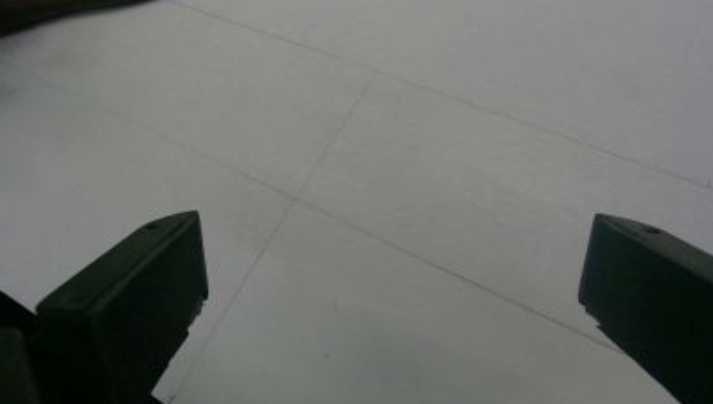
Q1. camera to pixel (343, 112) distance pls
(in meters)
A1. It's 0.224 meters away.

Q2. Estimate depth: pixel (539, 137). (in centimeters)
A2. About 20.8 centimeters from the camera.

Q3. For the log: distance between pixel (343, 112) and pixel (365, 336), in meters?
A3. Straight line: 0.123 meters.

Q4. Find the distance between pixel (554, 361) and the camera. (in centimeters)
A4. Somewhere near 16.4 centimeters.

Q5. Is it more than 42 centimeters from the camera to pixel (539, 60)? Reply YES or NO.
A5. NO

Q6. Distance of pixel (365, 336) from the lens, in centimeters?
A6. Its depth is about 17.3 centimeters.

